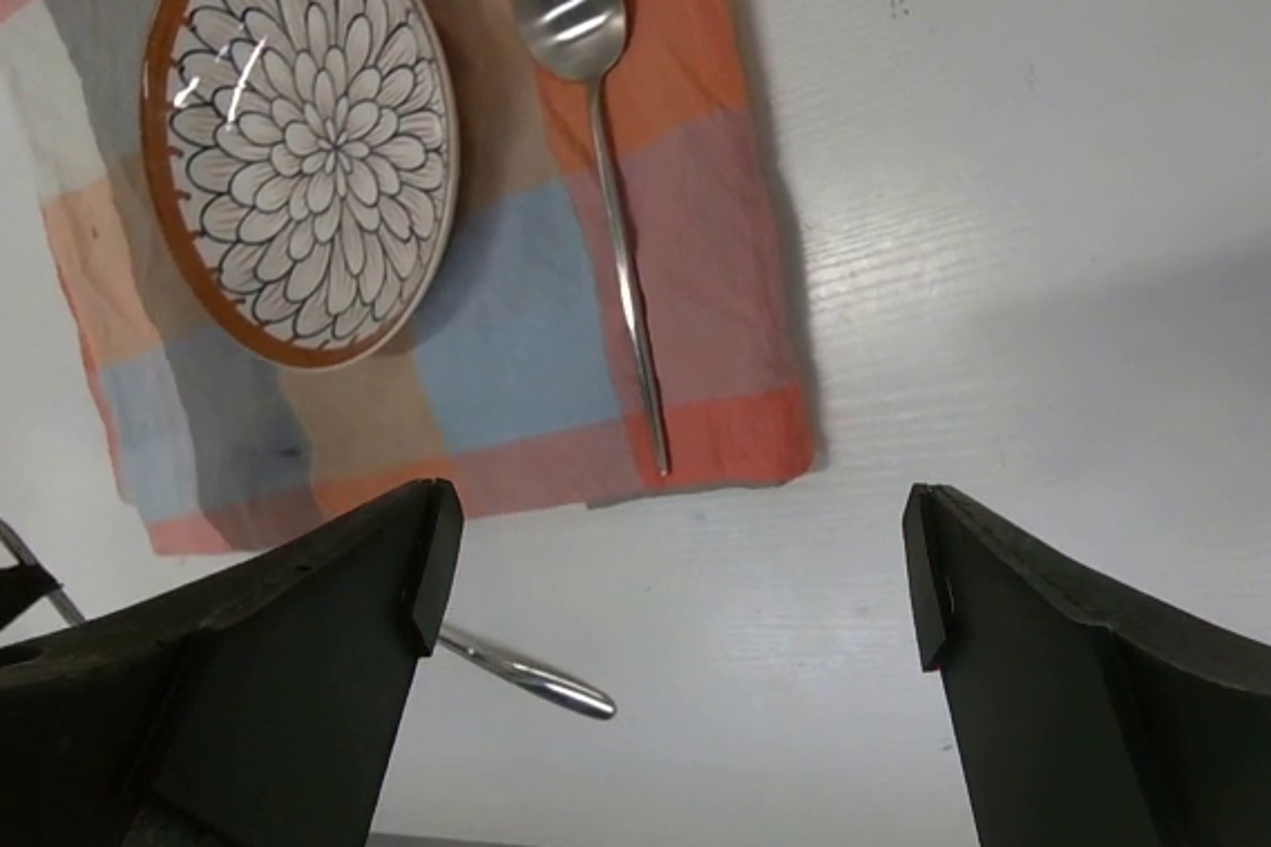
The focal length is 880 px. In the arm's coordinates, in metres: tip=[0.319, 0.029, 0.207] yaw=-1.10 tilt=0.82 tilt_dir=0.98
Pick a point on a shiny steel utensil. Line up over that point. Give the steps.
Shiny steel utensil: pixel (570, 10)
Spot straight below the gripper: (944, 359)
Offset right in the picture ≈ -0.142 m
Offset up in the picture ≈ 0.128 m
Picture right, in the arm's axes = (cos(yaw), sin(yaw)) = (cos(-1.10), sin(-1.10)) = (0.454, -0.891)
Picture up, in the arm's axes = (-sin(yaw), cos(yaw)) = (0.891, 0.454)
Move = offset right × picture right + offset up × picture up = -0.142 × (0.454, -0.891) + 0.128 × (0.891, 0.454) = (0.050, 0.185) m
Goal = tip + move = (0.319, 0.029) + (0.050, 0.185) = (0.369, 0.214) m
Length of the move = √(0.050² + 0.185²) = 0.192 m
Lined up before the move (within 0.02 m)? 0.192 ≥ 0.02, so no
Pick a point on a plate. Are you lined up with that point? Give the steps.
Plate: pixel (298, 94)
Spot straight below the gripper: (944, 359)
Offset right in the picture ≈ -0.310 m
Offset up in the picture ≈ 0.111 m
Picture right, in the arm's axes = (cos(yaw), sin(yaw)) = (cos(-1.10), sin(-1.10)) = (0.454, -0.891)
Picture up, in the arm's axes = (-sin(yaw), cos(yaw)) = (0.891, 0.454)
Move = offset right × picture right + offset up × picture up = -0.310 × (0.454, -0.891) + 0.111 × (0.891, 0.454) = (-0.042, 0.327) m
Goal = tip + move = (0.319, 0.029) + (-0.042, 0.327) = (0.277, 0.356) m
Length of the move = √((-0.042)² + 0.327²) = 0.330 m
Lined up (within 0.02 m)? 0.330 ≥ 0.02, so no
